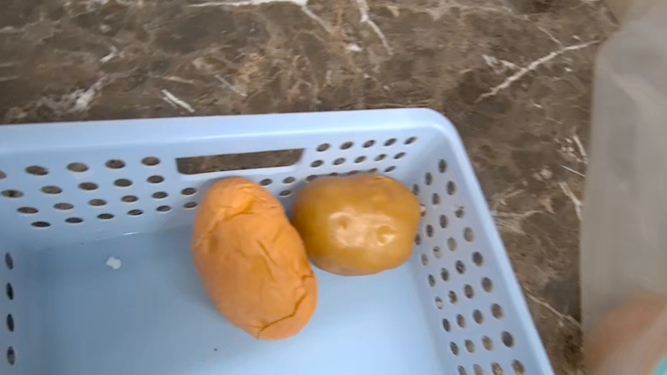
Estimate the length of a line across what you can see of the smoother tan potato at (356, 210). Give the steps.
True span ≈ 5.8 cm
Opposite edges: (356, 174), (356, 275)
Apparent span = 275 - 174 = 101 px
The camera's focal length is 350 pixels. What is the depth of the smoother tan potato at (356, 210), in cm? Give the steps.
Depth = focal length * true span / apparent span = 350 * 5.8 / 101 = 20.1 cm
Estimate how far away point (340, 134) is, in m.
0.195
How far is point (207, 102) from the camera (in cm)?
26.7
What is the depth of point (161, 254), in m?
0.218
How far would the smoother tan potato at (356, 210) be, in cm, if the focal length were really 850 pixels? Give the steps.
Depth = focal length * true span / apparent span = 850 * 5.8 / 101 = 48.8 cm
